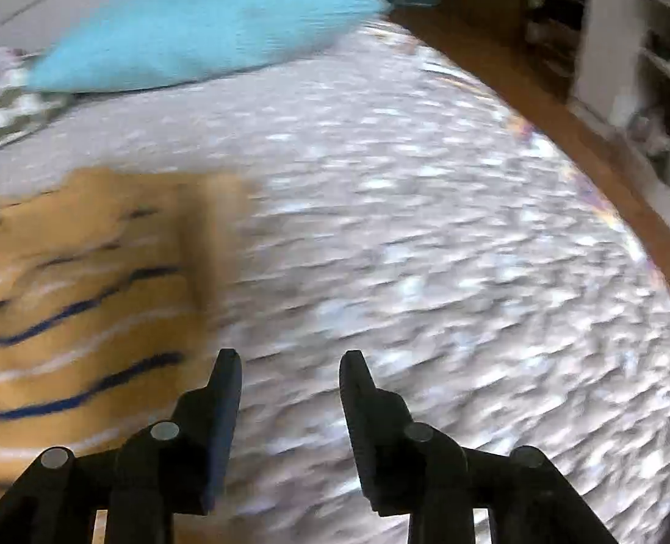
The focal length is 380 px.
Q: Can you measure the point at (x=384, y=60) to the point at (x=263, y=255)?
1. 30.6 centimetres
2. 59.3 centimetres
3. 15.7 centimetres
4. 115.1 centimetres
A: 1. 30.6 centimetres
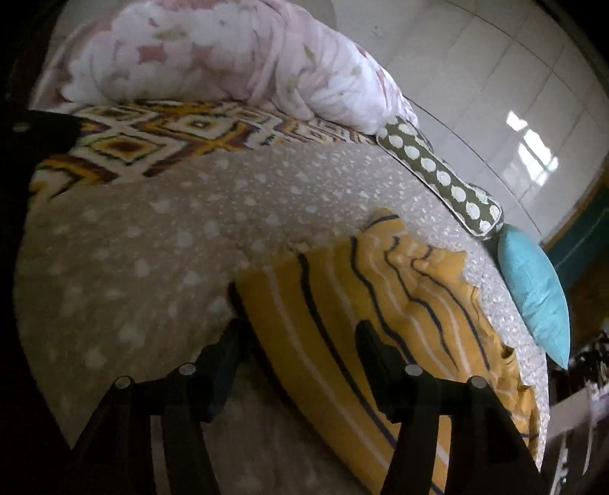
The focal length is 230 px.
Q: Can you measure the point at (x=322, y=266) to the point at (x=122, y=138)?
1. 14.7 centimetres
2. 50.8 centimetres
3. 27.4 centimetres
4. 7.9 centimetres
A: 3. 27.4 centimetres
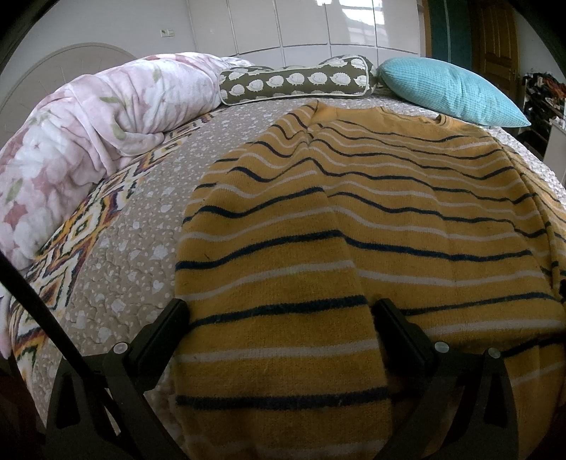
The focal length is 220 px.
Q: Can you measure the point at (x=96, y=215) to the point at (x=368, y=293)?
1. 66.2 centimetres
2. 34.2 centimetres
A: 2. 34.2 centimetres
